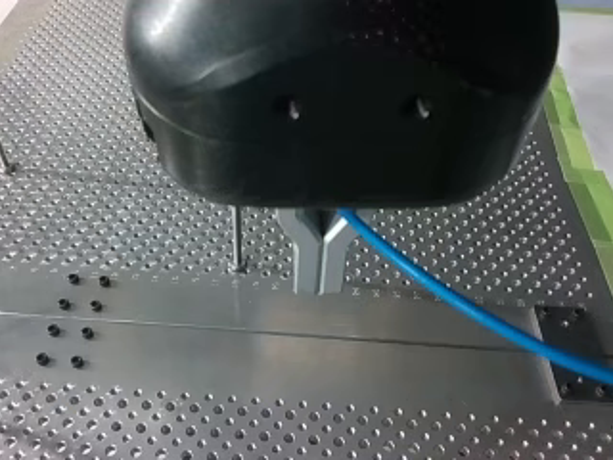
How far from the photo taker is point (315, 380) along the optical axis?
0.507m

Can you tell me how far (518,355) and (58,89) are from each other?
65.3cm

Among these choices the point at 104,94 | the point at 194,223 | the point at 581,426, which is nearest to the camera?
the point at 581,426

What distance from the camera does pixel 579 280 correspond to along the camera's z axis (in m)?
0.607

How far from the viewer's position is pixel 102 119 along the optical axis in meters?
0.739

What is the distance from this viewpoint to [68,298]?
1.796ft

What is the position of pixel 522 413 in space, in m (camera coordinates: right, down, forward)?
(0.182, 0.155, 0.500)

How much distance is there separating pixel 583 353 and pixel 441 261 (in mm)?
153

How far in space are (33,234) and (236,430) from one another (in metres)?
0.308

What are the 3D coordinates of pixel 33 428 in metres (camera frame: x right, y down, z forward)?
(-0.220, 0.160, 0.456)

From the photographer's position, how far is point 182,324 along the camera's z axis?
21.13 inches

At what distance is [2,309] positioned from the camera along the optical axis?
1.747ft

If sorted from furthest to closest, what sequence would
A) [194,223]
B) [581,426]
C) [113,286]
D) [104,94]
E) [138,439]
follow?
[104,94] > [194,223] > [113,286] > [581,426] > [138,439]

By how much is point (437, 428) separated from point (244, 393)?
0.538 feet

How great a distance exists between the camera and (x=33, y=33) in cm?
87.0

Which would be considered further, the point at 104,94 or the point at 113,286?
the point at 104,94

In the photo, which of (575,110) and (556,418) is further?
(575,110)

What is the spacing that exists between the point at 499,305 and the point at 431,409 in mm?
138

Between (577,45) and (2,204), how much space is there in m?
0.856

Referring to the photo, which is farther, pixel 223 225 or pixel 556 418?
pixel 223 225

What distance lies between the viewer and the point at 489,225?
2.142 feet

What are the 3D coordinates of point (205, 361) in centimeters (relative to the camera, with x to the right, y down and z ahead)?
(-9.0, 11.7, 51.2)

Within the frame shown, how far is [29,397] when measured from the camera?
1.573ft
